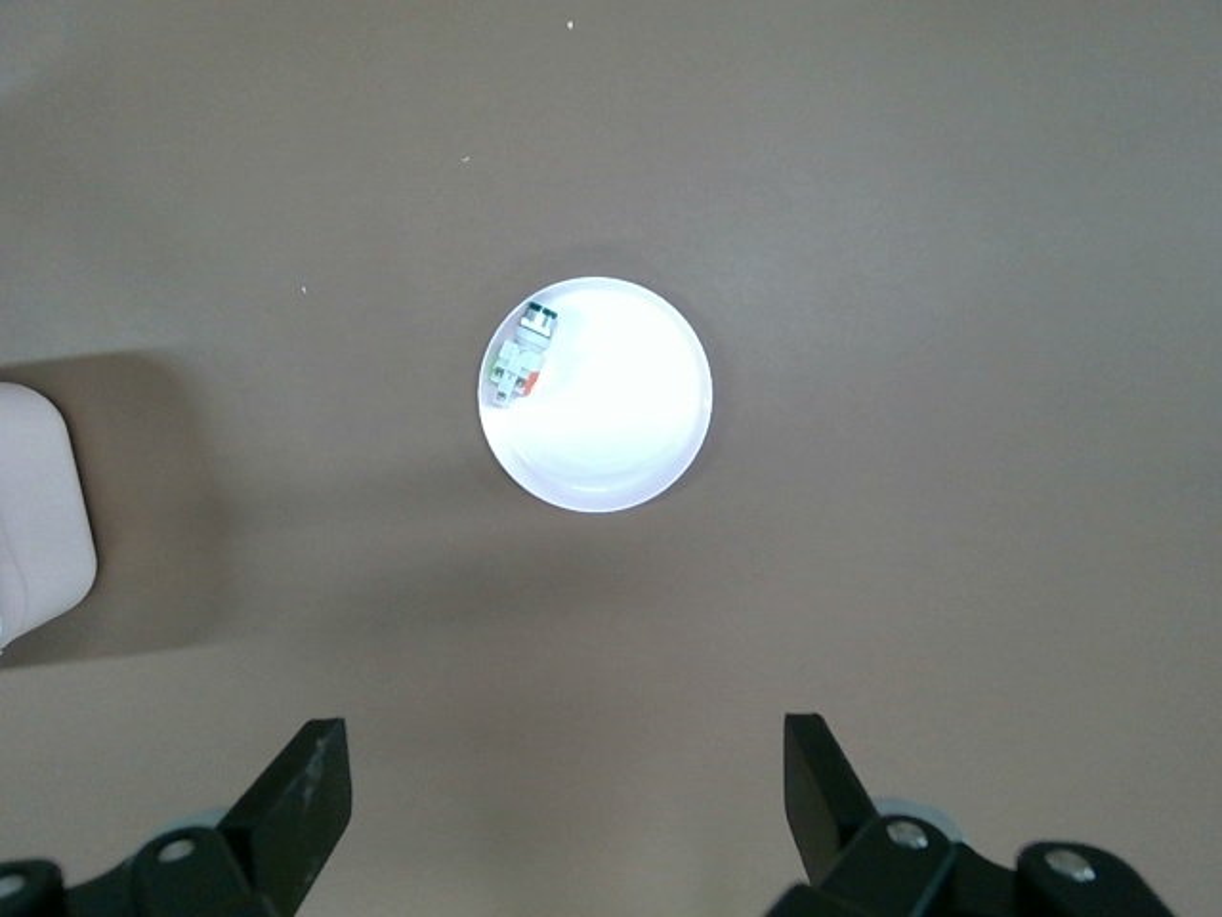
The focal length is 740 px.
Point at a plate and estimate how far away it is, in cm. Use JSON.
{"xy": [608, 428], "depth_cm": 59.7}
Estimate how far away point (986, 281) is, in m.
0.571
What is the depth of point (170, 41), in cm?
57.3
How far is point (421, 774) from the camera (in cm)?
64.7
